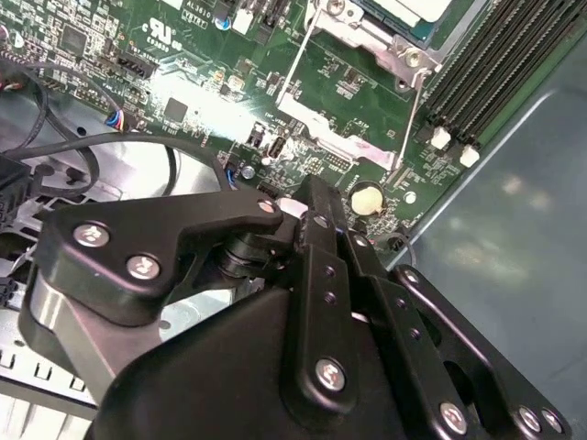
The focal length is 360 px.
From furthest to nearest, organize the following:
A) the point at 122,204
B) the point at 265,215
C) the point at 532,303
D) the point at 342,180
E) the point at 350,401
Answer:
the point at 342,180 > the point at 532,303 > the point at 265,215 > the point at 122,204 > the point at 350,401

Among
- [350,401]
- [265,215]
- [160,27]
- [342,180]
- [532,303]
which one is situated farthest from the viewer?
[342,180]

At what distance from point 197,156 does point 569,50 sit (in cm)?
20.2

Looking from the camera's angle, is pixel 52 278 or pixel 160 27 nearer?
pixel 52 278

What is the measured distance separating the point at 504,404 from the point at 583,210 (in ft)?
0.34

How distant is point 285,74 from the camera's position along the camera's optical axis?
192 mm

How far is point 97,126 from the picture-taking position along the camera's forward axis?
0.22 m

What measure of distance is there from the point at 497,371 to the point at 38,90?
243 mm

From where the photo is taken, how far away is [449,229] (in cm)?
21.2

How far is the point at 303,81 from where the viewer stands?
0.635 feet

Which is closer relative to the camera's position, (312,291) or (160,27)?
(312,291)

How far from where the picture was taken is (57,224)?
0.221ft

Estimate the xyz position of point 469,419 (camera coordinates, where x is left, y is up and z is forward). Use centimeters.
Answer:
(-3.3, -3.8, 6.8)

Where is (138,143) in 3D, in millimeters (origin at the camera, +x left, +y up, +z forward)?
(97, 47, 227)

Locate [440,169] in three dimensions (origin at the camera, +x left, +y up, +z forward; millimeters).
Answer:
(-90, 30, 219)

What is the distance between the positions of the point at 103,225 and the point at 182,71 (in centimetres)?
14.5

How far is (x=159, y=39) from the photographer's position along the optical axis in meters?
0.18

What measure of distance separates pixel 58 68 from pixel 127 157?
0.06 meters

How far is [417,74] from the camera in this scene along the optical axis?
0.19 meters

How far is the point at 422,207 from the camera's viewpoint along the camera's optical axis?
0.23 meters

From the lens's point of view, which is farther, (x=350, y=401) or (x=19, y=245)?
(x=19, y=245)

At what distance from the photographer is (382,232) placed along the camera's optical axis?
0.796ft

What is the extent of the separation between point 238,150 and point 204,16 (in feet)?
0.23
